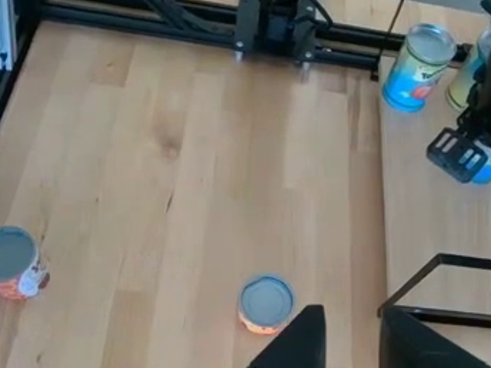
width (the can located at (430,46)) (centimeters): 6.2
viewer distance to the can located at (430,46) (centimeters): 59.1
